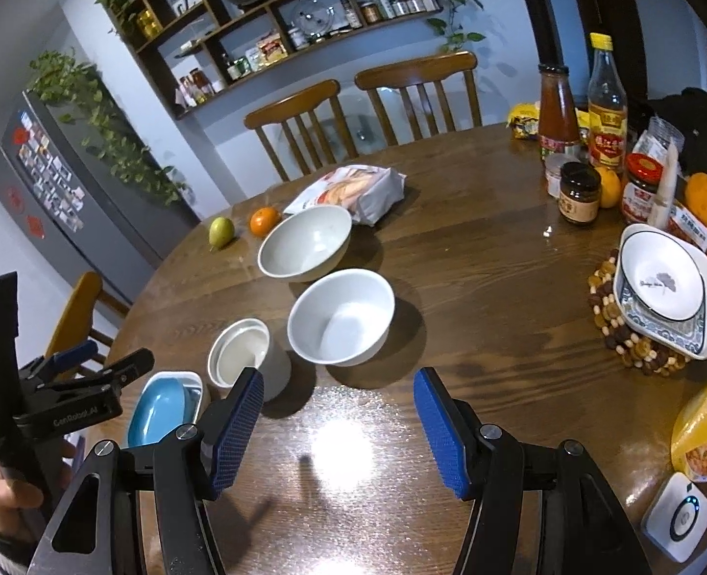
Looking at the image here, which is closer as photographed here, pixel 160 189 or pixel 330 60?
pixel 330 60

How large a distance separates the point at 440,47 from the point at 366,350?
138.2 cm

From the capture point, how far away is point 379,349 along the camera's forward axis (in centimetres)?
31.5

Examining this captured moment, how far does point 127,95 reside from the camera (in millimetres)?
929

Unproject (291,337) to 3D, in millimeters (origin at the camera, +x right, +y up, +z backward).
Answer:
(-64, -51, -302)

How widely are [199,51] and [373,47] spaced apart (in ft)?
2.69

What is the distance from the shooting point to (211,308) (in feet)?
1.56

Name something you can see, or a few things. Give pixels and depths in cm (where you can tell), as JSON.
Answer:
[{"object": "nested bowls", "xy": [240, 351], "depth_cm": 33.8}, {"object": "beaded trivet", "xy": [607, 302]}, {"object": "yellow packet", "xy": [705, 425]}]

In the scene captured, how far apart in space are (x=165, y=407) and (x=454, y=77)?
1556mm

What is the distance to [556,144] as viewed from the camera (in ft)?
1.12

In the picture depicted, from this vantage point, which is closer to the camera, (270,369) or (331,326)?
(270,369)

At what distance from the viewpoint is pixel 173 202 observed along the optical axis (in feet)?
4.47

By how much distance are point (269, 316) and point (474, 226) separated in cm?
30.9

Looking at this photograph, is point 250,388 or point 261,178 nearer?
point 250,388

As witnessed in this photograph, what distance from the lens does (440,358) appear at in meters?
0.28

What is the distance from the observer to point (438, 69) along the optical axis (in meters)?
0.82

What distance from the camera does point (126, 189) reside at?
3.502 feet

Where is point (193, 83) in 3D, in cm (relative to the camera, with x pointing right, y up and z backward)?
(-74.2, 97.9, -104.3)
